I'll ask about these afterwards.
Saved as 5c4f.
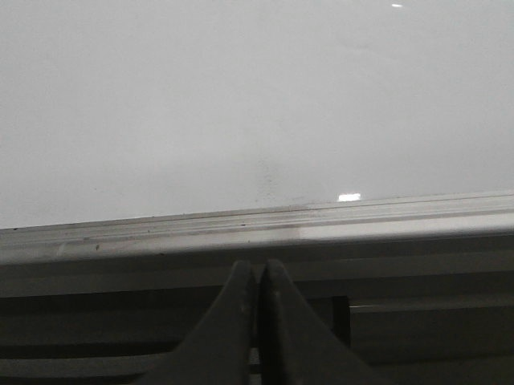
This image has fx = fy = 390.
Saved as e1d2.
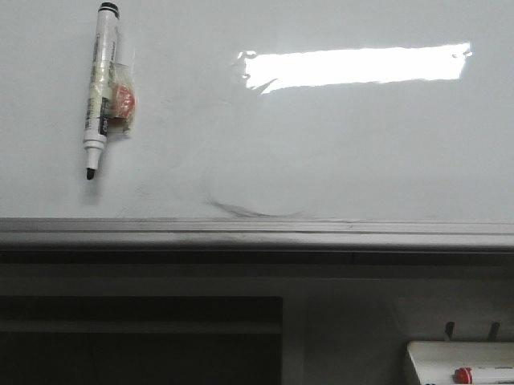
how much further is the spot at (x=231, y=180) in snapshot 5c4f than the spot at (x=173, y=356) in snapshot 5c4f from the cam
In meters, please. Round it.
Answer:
From the viewpoint, the spot at (x=231, y=180) in snapshot 5c4f is farther than the spot at (x=173, y=356) in snapshot 5c4f by approximately 0.15 m.
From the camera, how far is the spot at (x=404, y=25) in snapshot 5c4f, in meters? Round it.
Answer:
In camera coordinates, the spot at (x=404, y=25) in snapshot 5c4f has a depth of 0.22 m.
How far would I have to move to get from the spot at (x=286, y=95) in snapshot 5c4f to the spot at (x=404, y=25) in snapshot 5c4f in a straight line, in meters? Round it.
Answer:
distance from the spot at (x=286, y=95) in snapshot 5c4f to the spot at (x=404, y=25) in snapshot 5c4f is roughly 0.08 m
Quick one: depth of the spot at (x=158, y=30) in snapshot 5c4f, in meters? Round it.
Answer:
The spot at (x=158, y=30) in snapshot 5c4f appears at a camera distance of 0.23 m.
